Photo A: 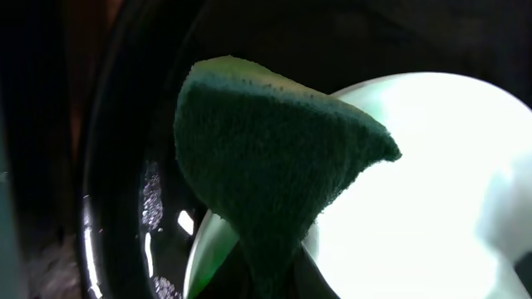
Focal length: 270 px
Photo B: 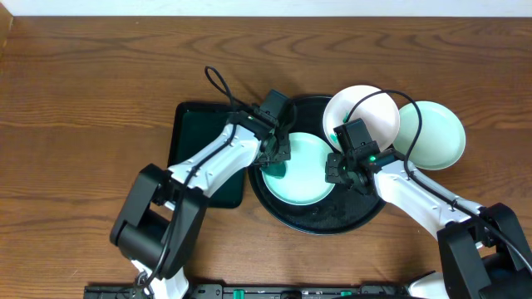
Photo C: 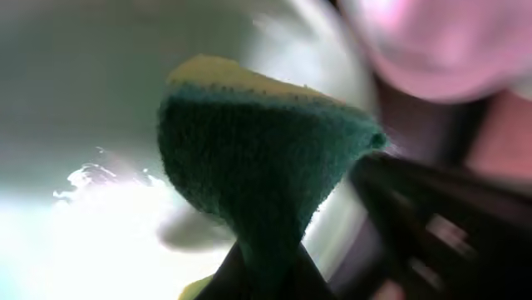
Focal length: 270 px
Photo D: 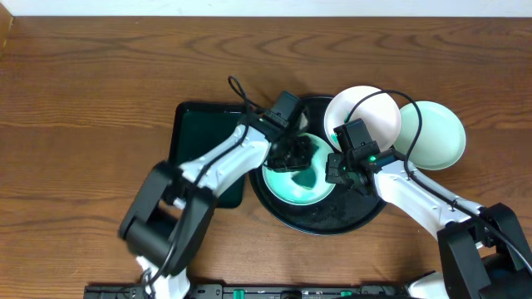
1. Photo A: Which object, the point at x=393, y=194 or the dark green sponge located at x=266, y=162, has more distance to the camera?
The point at x=393, y=194
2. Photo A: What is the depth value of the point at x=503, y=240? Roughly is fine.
About 145 millimetres
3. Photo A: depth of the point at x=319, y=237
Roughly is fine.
About 124 millimetres
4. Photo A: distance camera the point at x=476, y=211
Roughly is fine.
About 139 millimetres
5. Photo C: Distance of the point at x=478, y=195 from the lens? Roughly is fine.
About 100 millimetres
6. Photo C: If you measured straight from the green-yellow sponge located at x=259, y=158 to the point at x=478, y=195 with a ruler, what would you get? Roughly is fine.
About 87 millimetres
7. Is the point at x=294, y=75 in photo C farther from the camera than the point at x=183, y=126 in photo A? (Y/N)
Y
